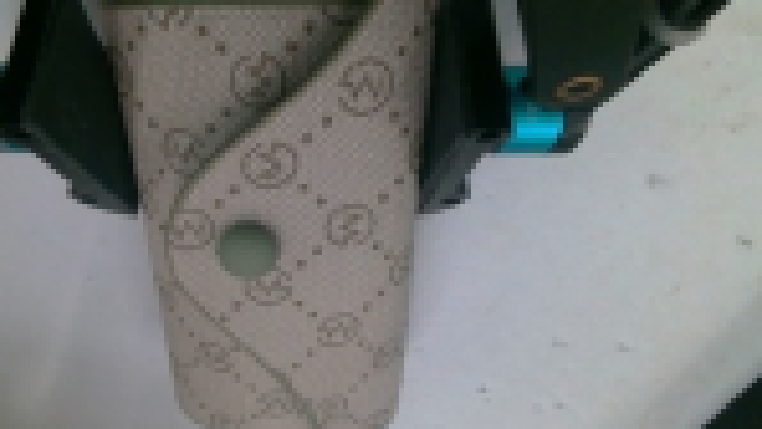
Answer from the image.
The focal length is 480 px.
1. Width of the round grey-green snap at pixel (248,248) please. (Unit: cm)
Around 1 centimetre across.
